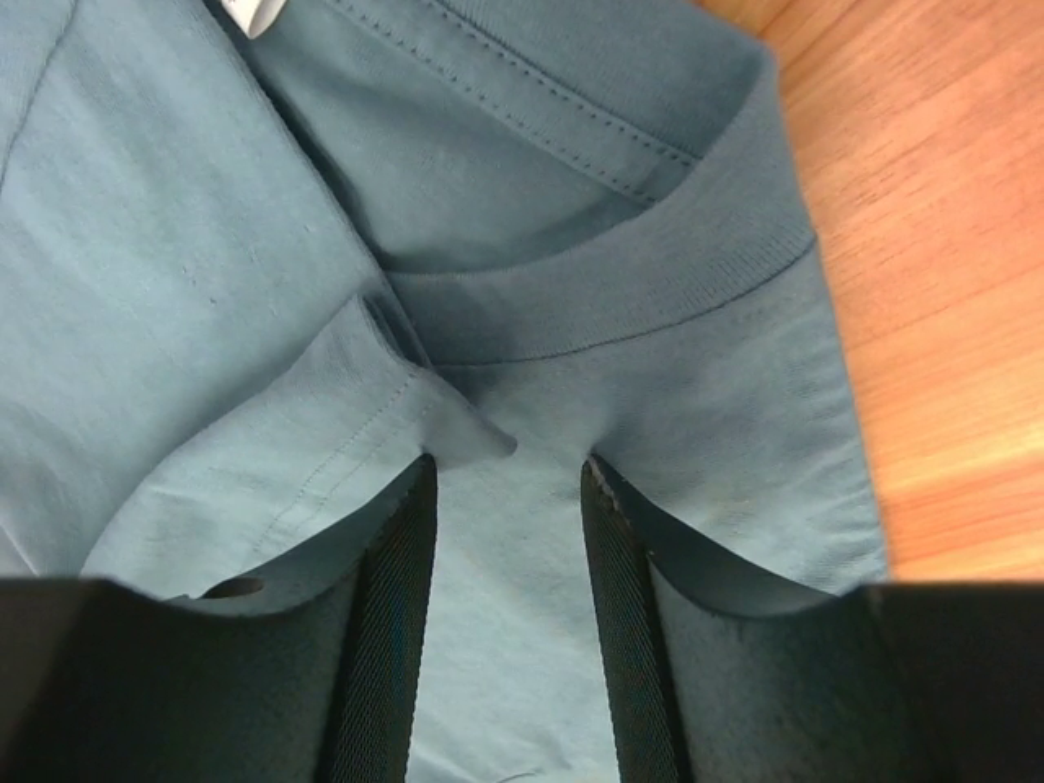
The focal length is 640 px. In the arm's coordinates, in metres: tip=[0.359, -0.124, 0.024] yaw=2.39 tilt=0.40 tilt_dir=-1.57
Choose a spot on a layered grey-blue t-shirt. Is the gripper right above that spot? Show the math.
Layered grey-blue t-shirt: pixel (498, 237)
Spot straight below the gripper: (514, 466)
Offset right in the image ≈ -0.002 m
Offset up in the image ≈ 0.057 m
Image right, in the arm's axes = (cos(yaw), sin(yaw)) = (cos(2.39), sin(2.39)) = (-0.731, 0.683)
Image up, in the arm's axes = (-sin(yaw), cos(yaw)) = (-0.683, -0.731)
Move = offset right × image right + offset up × image up = -0.002 × (-0.731, 0.683) + 0.057 × (-0.683, -0.731) = (-0.037, -0.043) m
Goal = tip + move = (0.359, -0.124) + (-0.037, -0.043) = (0.322, -0.167) m
Length of the move = √((-0.037)² + (-0.043)²) = 0.057 m
Lined up (within 0.02 m)? 0.057 ≥ 0.02, so no
